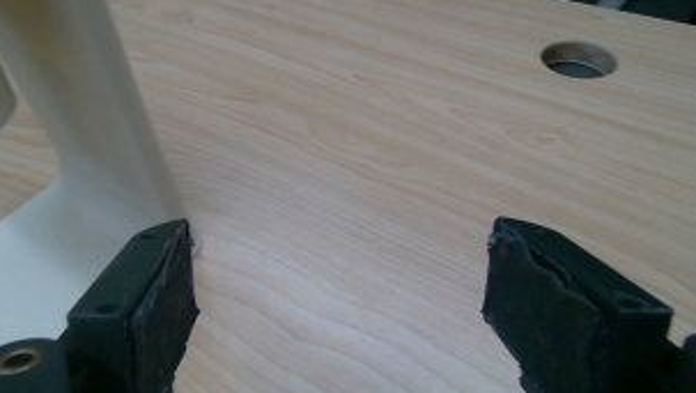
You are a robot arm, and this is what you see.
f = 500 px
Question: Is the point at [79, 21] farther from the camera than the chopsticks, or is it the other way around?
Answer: I don't see any chopsticks in this image.

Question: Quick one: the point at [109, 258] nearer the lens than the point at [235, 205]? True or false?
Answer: true

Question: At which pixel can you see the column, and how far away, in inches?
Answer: [76, 79], 7.4 inches

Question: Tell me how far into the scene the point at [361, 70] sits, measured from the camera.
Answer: approximately 14.8 inches

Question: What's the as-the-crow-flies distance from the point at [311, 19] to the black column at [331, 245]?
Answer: I don't see any black column in this image.

